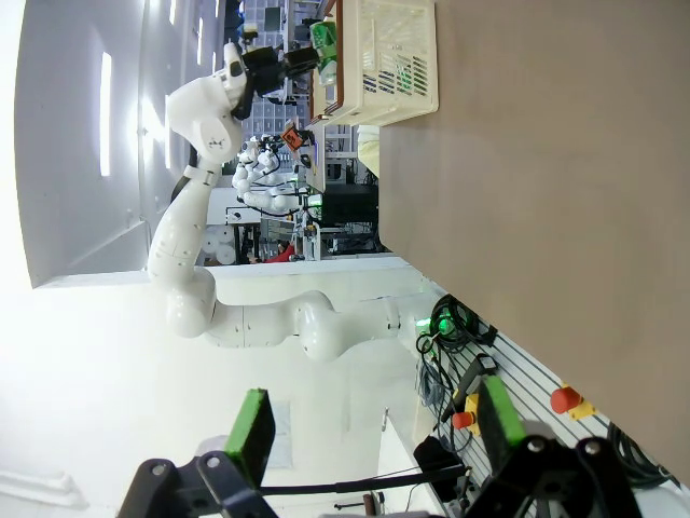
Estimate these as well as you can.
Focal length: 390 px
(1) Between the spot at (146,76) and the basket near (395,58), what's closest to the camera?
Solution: The basket near (395,58), I think.
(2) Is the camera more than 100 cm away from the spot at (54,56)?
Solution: Yes.
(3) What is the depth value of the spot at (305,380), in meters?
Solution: Close to 1.832 m.
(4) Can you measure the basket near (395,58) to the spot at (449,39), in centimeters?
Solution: approx 11.3 cm
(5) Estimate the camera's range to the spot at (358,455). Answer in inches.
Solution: Roughly 78.3 in from the viewpoint.
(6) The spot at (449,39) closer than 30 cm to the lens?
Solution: No.
